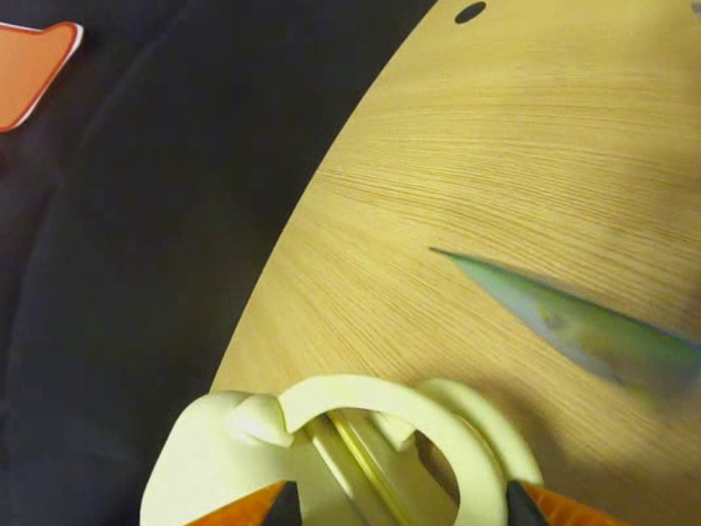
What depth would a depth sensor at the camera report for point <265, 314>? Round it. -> 53 centimetres
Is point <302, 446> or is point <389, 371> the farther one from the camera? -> Point <389, 371>
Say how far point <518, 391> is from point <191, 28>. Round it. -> 53 centimetres
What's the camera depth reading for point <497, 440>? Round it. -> 14 centimetres
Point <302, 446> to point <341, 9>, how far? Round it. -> 59 centimetres
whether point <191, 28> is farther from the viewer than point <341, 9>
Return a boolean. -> False
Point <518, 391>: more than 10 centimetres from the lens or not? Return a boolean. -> True
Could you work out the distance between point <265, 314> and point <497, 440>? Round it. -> 43 centimetres
